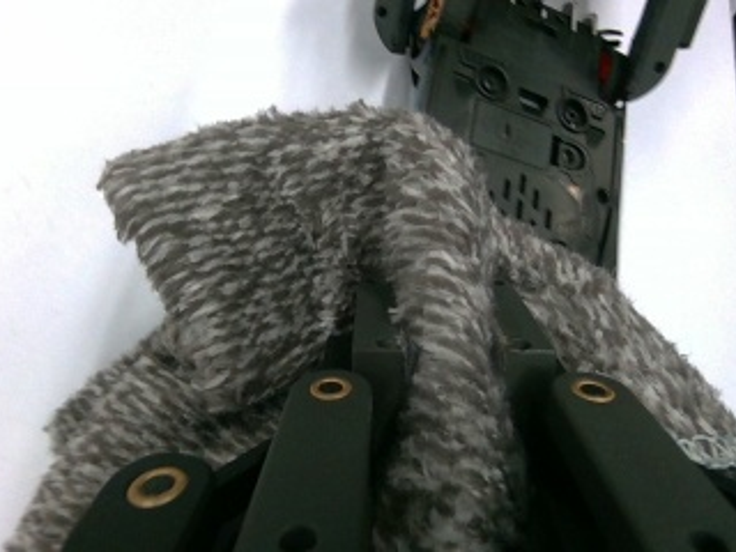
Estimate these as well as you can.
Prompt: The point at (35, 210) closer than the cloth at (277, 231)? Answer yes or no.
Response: No

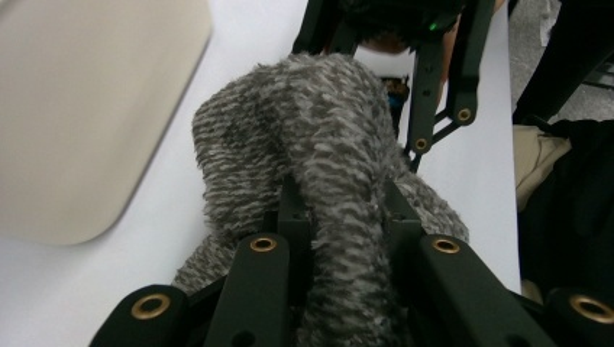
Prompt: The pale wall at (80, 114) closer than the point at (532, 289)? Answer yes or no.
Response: Yes

